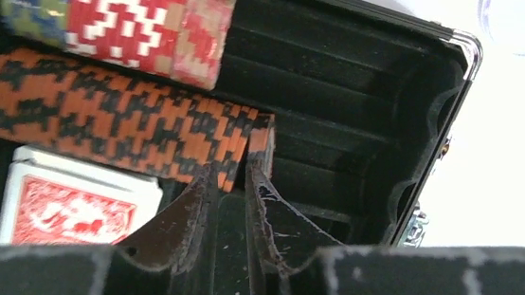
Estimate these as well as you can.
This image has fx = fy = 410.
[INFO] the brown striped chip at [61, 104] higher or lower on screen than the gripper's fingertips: Higher
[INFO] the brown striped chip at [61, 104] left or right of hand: Left
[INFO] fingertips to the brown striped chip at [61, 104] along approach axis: 2.5 cm
